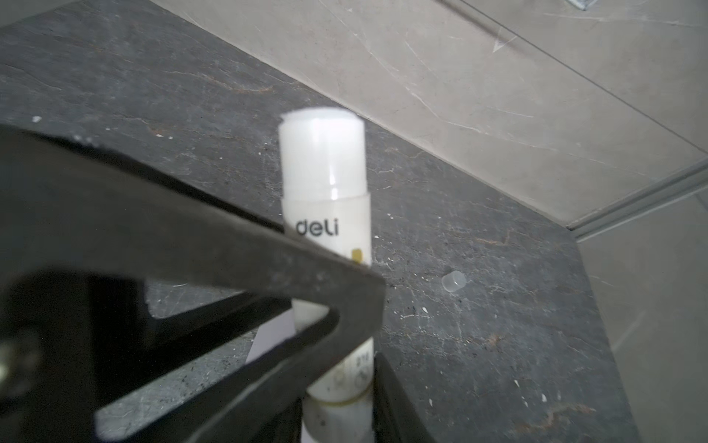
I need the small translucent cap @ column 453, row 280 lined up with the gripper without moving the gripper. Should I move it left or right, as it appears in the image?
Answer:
left
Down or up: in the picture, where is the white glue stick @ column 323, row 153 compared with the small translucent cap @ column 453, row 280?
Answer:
up
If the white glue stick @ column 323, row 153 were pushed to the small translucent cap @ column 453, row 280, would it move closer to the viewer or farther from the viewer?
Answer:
farther
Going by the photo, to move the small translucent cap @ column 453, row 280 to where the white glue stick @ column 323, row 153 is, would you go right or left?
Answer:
left
